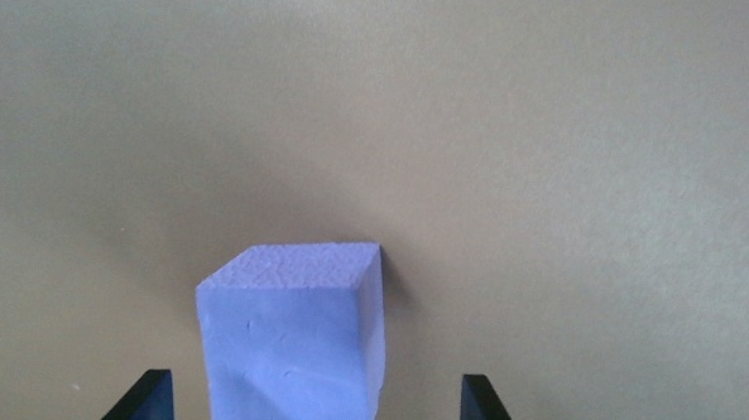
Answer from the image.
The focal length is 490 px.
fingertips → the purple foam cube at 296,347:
2 cm
